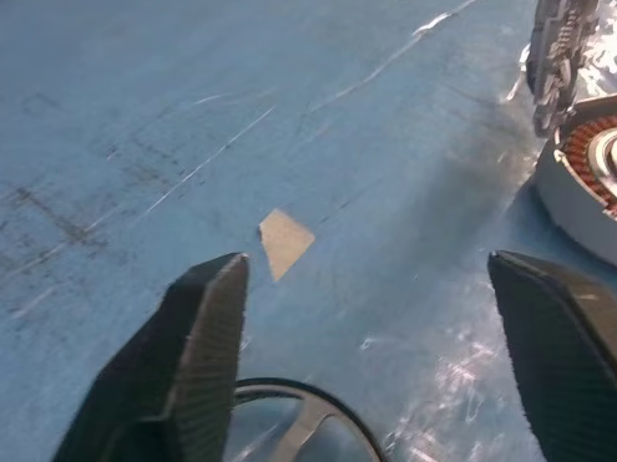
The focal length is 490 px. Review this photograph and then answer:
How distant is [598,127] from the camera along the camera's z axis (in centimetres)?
21.1

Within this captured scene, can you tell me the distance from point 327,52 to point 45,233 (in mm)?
183

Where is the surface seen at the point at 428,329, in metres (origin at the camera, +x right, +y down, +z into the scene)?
(0.045, 0.037, 0.185)

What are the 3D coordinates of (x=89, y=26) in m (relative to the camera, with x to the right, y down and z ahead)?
(-0.139, -0.130, 0.312)

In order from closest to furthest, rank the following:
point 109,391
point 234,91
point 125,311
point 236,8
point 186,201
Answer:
point 109,391 → point 125,311 → point 186,201 → point 234,91 → point 236,8

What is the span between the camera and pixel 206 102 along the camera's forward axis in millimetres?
266

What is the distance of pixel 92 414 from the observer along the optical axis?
0.215 feet

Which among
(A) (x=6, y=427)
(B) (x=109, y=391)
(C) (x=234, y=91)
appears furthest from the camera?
(C) (x=234, y=91)

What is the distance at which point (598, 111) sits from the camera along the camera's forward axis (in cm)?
21.7

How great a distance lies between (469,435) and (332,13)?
26.6 centimetres

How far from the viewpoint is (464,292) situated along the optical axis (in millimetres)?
194

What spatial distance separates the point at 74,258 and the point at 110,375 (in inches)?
6.02

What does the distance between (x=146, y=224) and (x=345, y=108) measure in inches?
4.70

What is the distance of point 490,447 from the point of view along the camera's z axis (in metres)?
0.159

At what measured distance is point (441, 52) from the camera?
29.3 centimetres

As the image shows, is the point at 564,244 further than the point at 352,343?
Yes

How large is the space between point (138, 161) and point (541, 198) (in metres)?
0.187

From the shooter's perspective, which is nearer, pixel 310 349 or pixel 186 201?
pixel 310 349

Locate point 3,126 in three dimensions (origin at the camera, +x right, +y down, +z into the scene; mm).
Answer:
(-159, -55, 256)

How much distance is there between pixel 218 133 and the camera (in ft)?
0.825

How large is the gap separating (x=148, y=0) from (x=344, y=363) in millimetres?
282

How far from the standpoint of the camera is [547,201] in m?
0.208

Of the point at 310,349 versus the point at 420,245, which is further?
the point at 420,245
